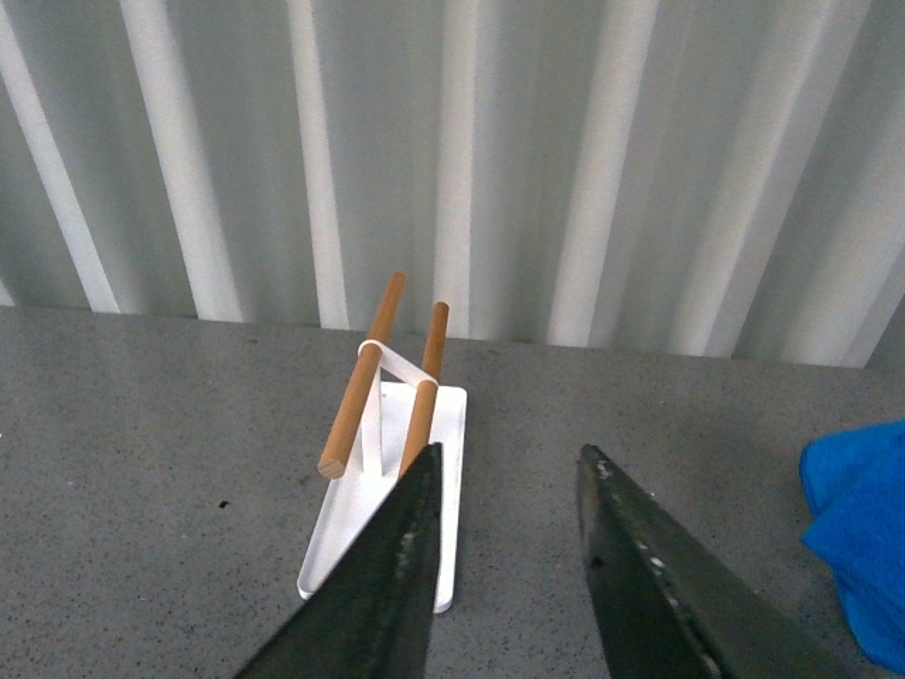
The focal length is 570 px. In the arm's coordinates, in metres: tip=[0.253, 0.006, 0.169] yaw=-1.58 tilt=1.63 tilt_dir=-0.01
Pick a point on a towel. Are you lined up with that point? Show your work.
Towel: at (857, 532)
Going straight down, the gripper lands: below the image
Gap right in the image ≈ 0.241 m
Gap up in the image ≈ 0.170 m
Image right, in the arm's axes = (cos(yaw), sin(yaw)) = (cos(-1.58), sin(-1.58)) = (-0.009, -1.000)
Image up, in the arm's axes = (-sin(yaw), cos(yaw)) = (1.000, -0.009)
Move = gap right · image right + gap up · image up = 0.241 · (-0.009, -1.000) + 0.170 · (1.000, -0.009) = (0.168, -0.243) m
Target = tip + move = (0.253, 0.006) + (0.168, -0.243) = (0.421, -0.237) m
Length of the move = √(0.168² + (-0.243)²) = 0.295 m
Lined up (within 0.02 m)? 0.295 ≥ 0.02, so no
